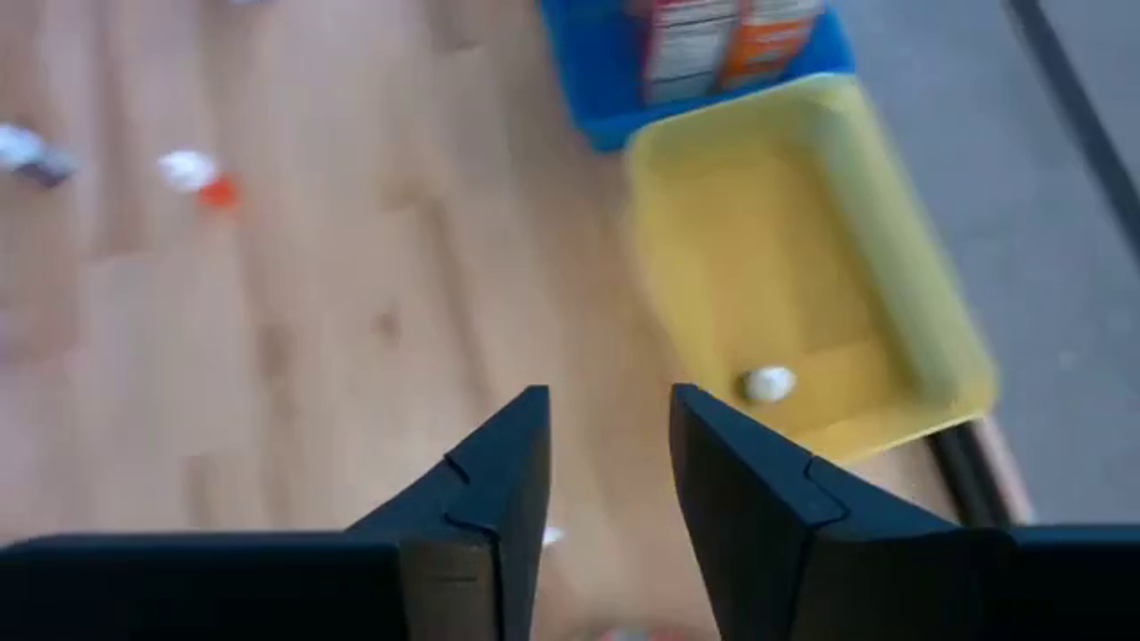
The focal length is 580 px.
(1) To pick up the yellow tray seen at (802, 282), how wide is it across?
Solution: 14.6 centimetres
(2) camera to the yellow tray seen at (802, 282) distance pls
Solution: 34.5 centimetres
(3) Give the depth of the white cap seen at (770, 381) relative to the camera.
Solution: 31.3 centimetres
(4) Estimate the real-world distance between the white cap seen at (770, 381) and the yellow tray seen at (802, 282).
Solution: 7.1 centimetres
